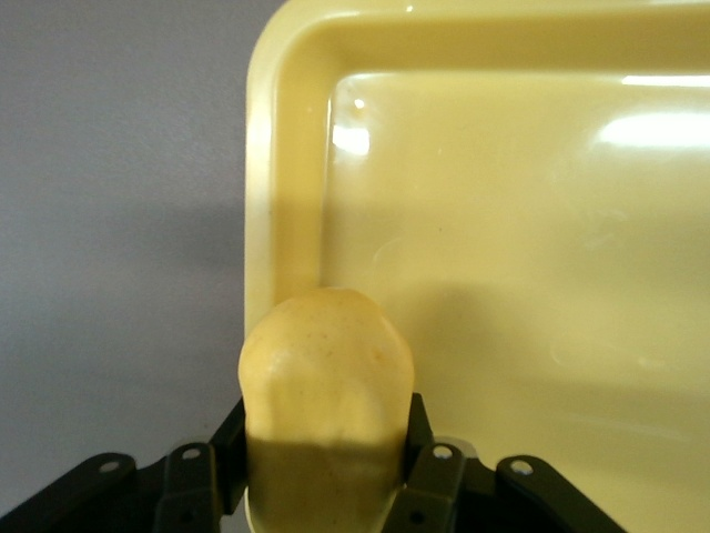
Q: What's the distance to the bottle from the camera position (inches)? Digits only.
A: Not in frame
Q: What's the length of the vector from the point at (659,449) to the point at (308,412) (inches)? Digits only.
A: 6.2
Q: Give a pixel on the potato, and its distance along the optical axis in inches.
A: (325,400), 4.6 inches
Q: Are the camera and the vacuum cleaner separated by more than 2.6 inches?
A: Not in the image
